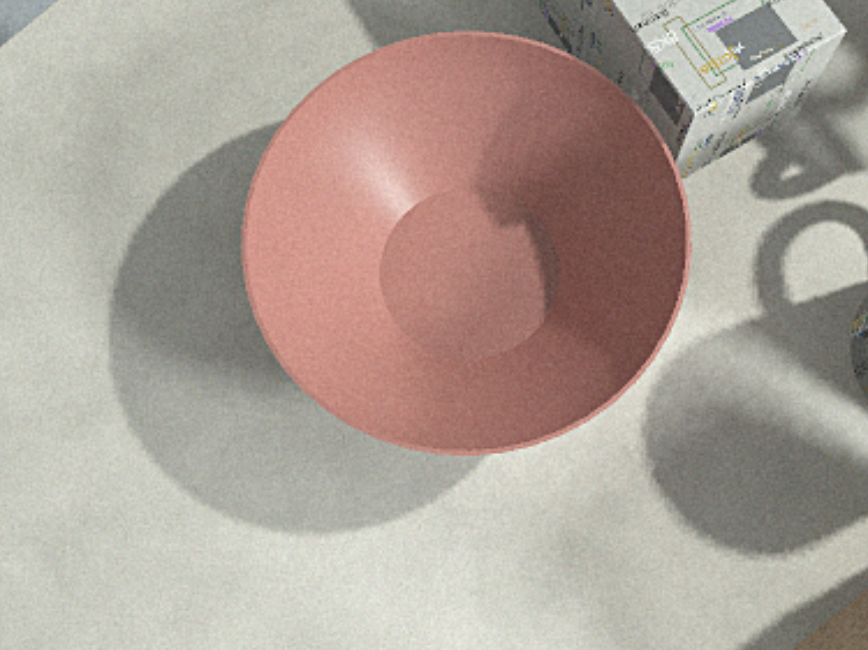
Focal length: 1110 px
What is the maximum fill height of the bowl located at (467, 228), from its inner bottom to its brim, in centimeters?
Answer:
about 5.4 centimetres
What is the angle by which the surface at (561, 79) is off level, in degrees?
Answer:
about 58°
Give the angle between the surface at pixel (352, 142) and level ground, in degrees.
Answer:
about 49°
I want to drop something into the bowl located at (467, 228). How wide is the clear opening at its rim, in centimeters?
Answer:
about 17.3 centimetres
